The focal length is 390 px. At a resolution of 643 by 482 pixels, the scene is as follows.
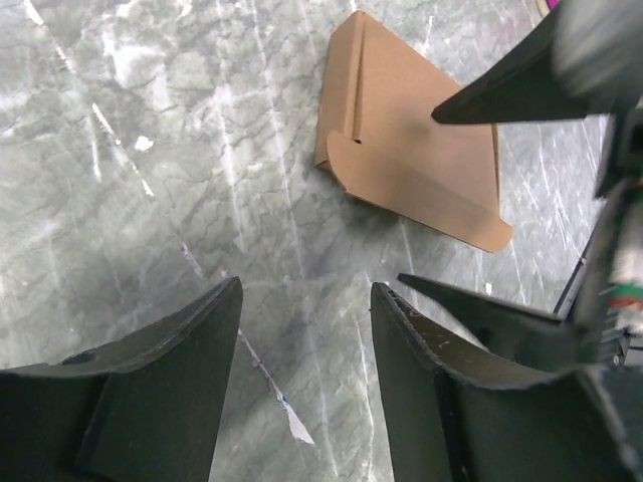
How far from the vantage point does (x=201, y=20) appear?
180mm

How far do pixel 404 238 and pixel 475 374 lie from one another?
0.177 meters

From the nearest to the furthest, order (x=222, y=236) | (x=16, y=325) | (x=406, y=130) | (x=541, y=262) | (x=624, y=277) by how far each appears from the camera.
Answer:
1. (x=624, y=277)
2. (x=16, y=325)
3. (x=222, y=236)
4. (x=406, y=130)
5. (x=541, y=262)

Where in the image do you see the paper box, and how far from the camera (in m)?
(412,150), 0.208 m

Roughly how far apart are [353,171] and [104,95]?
4.14 inches

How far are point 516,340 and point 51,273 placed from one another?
0.156m

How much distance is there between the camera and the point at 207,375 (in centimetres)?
10.8

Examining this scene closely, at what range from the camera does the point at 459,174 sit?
232 mm

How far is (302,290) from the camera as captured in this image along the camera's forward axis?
0.191 m

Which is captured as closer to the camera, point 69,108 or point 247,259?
point 69,108

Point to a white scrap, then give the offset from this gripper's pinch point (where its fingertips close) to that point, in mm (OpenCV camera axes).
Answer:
[298, 429], offset (-4, 67, 29)

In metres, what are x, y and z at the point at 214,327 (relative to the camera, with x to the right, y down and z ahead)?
(-0.031, 0.025, 0.115)

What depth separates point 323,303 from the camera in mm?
197

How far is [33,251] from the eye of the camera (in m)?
0.130

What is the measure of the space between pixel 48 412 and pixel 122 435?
17 mm

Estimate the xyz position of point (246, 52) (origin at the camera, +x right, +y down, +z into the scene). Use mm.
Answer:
(-36, -94, 192)

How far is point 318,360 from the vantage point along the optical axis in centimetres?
19.0

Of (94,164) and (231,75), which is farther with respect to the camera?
(231,75)

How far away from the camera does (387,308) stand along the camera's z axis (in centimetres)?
11.4
